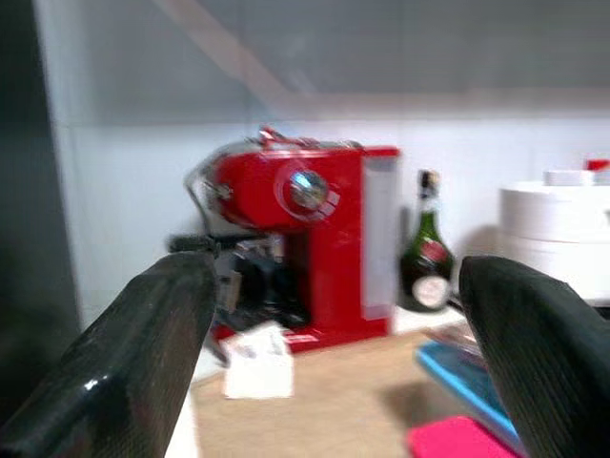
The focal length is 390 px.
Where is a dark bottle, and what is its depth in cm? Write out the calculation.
Position in the image: (426, 262)
Edge pixels: (427, 170), (427, 311)
Apparent size = 311 - 170 = 141 px
Physical size ~ 23.7 cm
Distance from the camera = focal length * physical size / apparent size = 390 * 23.7 / 141 = 65.6 cm
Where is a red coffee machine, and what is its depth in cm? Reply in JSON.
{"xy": [322, 196], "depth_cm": 48.7}
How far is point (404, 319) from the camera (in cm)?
64.1
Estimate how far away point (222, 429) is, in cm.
35.6
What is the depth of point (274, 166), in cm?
46.9
